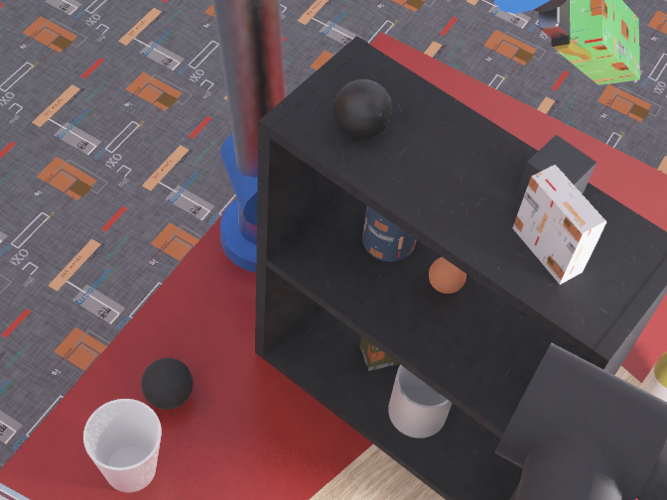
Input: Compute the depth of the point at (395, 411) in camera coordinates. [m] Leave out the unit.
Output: 1.38
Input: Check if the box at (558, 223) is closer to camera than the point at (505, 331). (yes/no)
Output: yes
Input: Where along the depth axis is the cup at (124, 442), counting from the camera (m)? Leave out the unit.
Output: 1.37
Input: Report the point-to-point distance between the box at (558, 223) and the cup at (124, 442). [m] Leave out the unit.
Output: 0.68
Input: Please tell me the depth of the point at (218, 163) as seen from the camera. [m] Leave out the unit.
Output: 2.80
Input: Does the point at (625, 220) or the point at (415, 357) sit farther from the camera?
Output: point at (415, 357)
